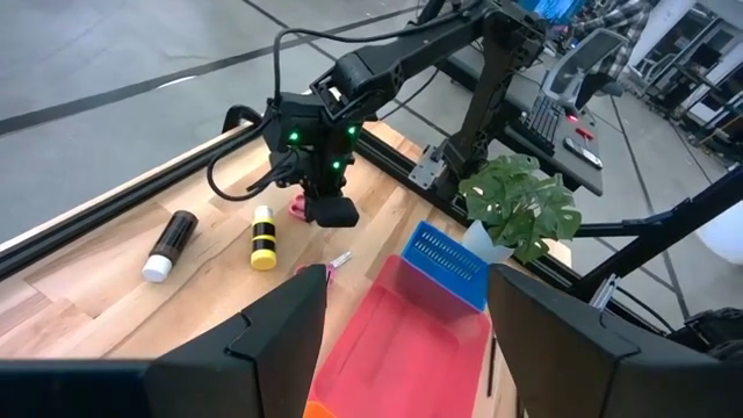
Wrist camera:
how far is the hand from the black bottle at the finger tips
Say it as you would aloud.
Answer: forty-five centimetres
